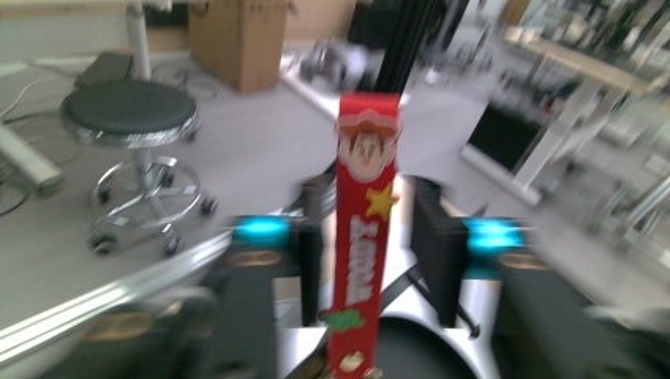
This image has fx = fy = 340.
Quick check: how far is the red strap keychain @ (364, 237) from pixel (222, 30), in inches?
Just about 81.2 inches.
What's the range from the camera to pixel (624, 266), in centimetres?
It's about 156.9 centimetres away.
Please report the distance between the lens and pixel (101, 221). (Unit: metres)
Looks like 1.092 metres.
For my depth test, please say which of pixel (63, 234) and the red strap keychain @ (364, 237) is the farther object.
My answer is pixel (63, 234).
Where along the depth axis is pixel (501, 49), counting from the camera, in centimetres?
The camera is 406.0 centimetres from pixel (501, 49).
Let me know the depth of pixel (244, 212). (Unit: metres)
Looks like 1.289 metres.
